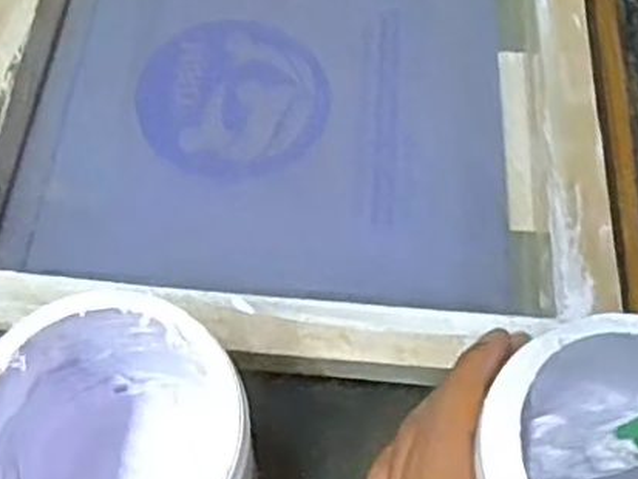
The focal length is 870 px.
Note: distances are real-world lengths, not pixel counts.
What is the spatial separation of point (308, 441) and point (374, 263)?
102mm

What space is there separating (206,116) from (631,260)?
259mm

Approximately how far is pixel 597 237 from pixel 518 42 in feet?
0.520

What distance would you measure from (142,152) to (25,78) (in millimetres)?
89

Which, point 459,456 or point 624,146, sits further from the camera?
point 624,146

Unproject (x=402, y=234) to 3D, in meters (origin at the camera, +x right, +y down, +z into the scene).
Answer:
(0.047, -0.004, 0.490)

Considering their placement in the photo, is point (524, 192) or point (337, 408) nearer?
point (337, 408)

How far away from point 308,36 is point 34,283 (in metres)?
0.233

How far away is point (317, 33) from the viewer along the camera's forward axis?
1.795 feet

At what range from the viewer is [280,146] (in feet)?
1.677

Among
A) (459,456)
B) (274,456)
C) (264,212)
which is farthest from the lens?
(264,212)

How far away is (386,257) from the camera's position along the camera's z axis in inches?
19.05

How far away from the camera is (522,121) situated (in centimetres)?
52.1

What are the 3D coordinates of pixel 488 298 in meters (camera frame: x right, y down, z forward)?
(0.091, 0.031, 0.475)

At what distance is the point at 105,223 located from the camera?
19.03 inches

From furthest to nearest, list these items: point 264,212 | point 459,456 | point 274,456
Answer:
point 264,212
point 274,456
point 459,456

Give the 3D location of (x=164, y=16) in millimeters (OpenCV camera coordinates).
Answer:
(-100, -145, 548)

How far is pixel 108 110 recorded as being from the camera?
515 millimetres

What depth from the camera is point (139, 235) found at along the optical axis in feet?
1.576

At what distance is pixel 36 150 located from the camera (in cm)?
49.7

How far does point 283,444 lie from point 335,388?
3.8cm

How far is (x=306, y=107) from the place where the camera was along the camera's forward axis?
0.523 metres

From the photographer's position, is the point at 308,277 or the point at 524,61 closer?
the point at 308,277
